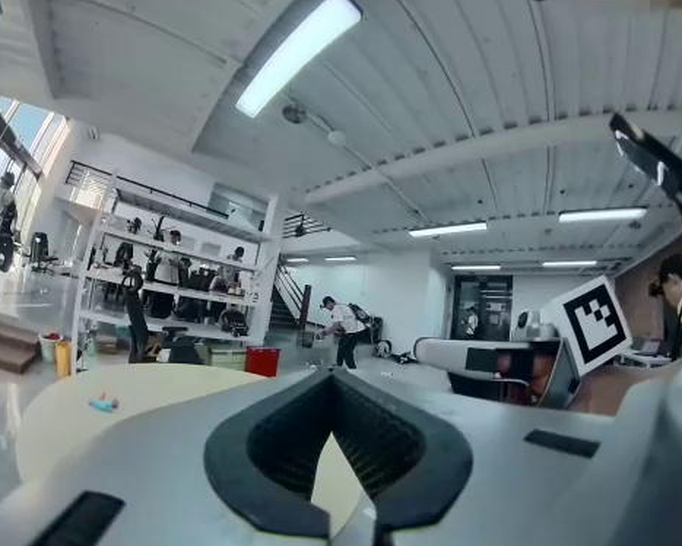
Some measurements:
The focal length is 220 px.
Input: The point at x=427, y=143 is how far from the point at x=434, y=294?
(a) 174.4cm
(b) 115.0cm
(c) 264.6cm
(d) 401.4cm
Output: d
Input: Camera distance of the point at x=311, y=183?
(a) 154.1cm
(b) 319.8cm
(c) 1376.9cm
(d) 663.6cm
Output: b
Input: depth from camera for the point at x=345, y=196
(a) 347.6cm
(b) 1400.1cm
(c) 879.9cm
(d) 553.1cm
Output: a
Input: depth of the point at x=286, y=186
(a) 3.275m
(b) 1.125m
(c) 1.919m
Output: a
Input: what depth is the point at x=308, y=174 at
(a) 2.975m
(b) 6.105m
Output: a
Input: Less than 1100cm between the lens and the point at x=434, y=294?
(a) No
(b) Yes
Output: b
